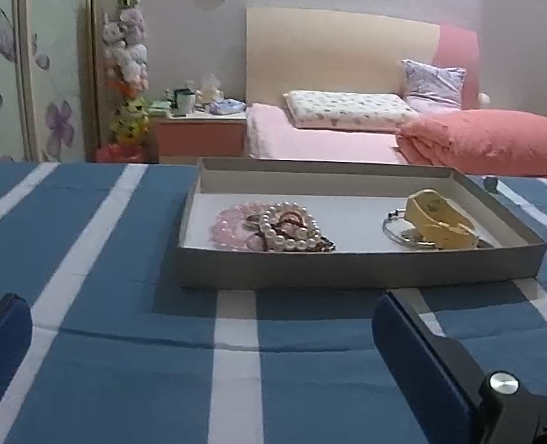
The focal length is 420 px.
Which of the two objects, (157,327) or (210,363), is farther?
(157,327)

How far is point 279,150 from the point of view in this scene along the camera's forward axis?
5.267 ft

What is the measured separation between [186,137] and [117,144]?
43.2cm

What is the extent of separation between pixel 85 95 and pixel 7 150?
2.911 ft

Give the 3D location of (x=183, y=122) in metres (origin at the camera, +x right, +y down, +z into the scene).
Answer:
(-0.443, -0.495, 1.987)

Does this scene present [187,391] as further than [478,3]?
No

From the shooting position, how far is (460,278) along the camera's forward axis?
321mm

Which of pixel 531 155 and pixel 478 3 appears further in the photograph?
pixel 478 3

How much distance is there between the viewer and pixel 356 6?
213.8cm

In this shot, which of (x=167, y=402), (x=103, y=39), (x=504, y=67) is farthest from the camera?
(x=504, y=67)

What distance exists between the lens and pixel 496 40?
90.31 inches

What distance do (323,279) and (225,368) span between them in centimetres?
10.4

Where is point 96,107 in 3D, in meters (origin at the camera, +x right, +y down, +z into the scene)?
(-0.991, -0.645, 2.134)

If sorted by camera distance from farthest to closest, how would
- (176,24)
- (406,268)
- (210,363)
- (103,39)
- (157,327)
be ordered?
(176,24)
(103,39)
(406,268)
(157,327)
(210,363)

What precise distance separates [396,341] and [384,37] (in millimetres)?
2415

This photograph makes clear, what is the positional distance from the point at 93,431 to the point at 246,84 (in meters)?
2.213

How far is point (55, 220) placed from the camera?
37.5 centimetres

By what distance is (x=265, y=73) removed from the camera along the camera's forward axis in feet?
7.188

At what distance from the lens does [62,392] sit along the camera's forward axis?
197mm

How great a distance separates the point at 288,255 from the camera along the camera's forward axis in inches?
11.48

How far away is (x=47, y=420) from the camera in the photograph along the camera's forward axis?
17.7cm

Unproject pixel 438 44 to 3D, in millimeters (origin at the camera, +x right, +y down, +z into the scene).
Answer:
(1037, -1025, 2207)

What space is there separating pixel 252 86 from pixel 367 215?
193.5 cm
